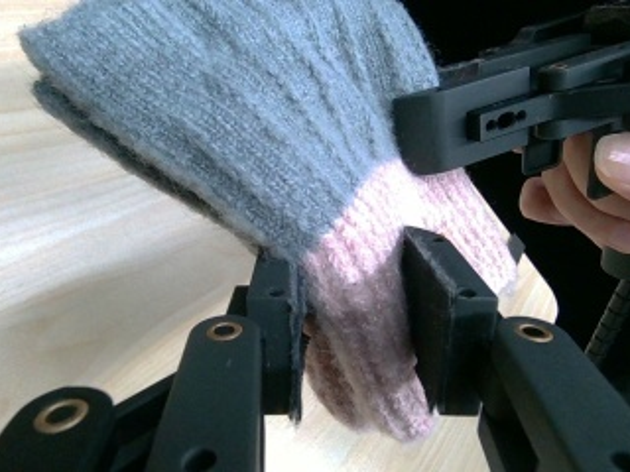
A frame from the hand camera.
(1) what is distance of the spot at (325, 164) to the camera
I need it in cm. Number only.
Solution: 10
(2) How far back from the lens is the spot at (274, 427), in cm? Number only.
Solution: 23
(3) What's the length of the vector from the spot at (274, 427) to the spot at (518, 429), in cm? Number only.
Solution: 19
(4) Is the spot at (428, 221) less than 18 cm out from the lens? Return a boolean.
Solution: true
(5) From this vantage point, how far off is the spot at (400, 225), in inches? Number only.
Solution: 4
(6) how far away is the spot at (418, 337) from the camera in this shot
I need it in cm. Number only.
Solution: 9
